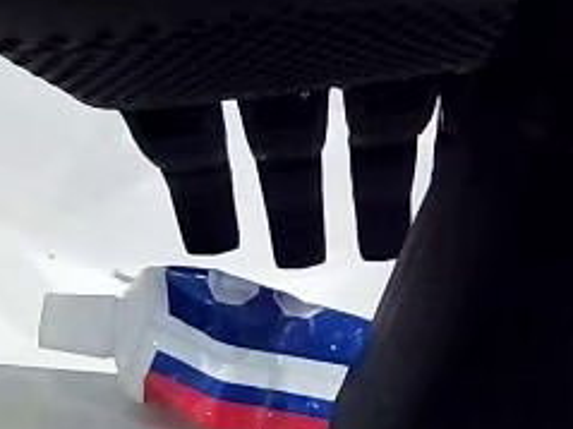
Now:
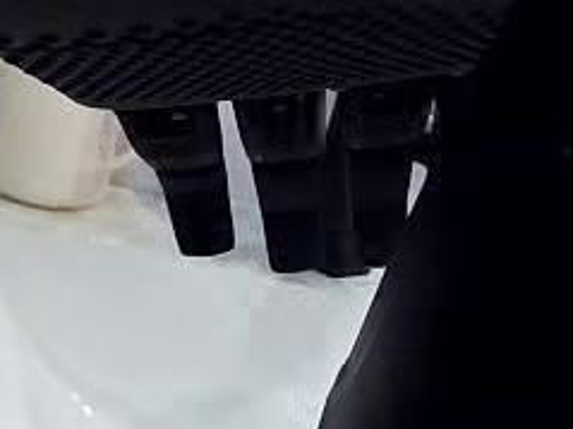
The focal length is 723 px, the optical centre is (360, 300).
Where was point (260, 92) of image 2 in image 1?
on the gripper
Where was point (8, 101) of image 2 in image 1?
out of view
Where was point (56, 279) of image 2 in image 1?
out of view
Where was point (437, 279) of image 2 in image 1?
on the gripper
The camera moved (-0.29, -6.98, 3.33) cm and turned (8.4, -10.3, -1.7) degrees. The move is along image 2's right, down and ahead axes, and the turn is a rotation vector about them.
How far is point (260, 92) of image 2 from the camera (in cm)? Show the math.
In image 1: it moves with the camera, so can't triangulate
Estimated depth ≈ 7.8 cm
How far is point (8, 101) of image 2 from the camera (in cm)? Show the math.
In image 1: out of view, so can't triangulate
Estimated depth ≈ 40.3 cm
